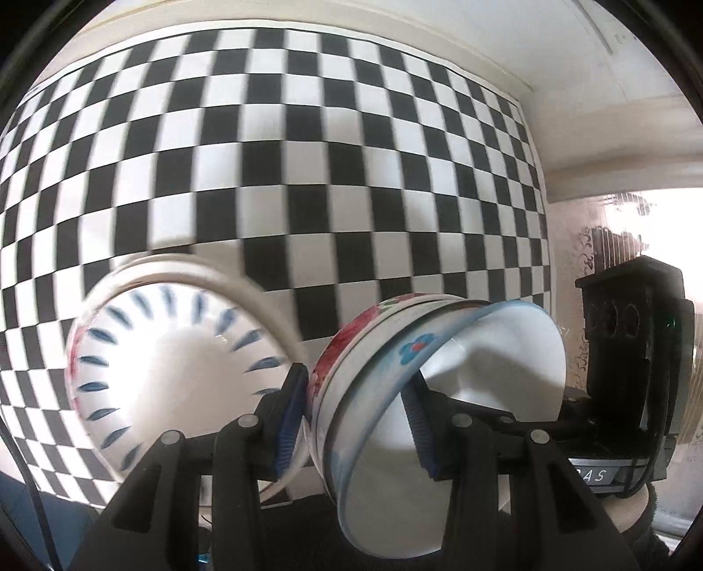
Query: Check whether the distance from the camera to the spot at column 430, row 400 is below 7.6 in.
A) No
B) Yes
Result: B
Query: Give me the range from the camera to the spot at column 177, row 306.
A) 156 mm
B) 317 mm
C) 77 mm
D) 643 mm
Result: A
